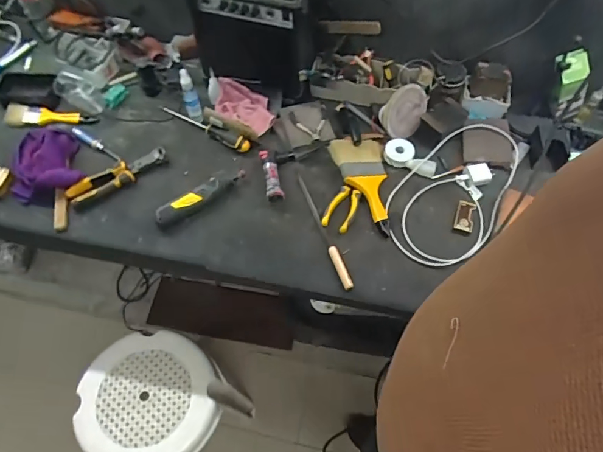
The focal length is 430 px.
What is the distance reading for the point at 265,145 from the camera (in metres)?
0.936

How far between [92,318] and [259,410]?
0.670 m

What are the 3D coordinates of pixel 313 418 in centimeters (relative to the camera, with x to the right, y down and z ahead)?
(4.0, 62.6, 138.9)

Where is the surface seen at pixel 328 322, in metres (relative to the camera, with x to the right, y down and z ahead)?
(0.071, 0.252, 1.122)

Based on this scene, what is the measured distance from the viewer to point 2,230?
0.858 metres

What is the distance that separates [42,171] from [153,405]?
22.00 inches

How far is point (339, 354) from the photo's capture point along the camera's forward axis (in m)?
1.447

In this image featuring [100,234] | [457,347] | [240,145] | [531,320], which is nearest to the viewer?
[531,320]

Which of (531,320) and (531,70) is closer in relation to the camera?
(531,320)

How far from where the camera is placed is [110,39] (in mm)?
1022

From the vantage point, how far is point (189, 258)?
80.6 cm

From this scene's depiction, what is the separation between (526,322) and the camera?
0.253 metres

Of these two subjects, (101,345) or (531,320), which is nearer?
(531,320)

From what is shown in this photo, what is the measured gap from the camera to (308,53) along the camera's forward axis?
100.6 centimetres

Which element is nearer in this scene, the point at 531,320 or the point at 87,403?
the point at 531,320

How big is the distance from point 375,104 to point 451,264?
0.431 m

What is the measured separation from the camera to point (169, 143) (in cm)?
95.5

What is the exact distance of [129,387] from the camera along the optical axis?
0.992m

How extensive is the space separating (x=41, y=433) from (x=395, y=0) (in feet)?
5.382

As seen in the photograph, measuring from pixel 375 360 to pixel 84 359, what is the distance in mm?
1002

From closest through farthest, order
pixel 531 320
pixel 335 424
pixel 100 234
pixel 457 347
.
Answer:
pixel 531 320, pixel 457 347, pixel 100 234, pixel 335 424

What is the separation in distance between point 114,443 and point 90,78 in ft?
2.684

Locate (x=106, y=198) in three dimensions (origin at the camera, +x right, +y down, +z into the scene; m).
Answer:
(-0.395, -0.055, 0.878)
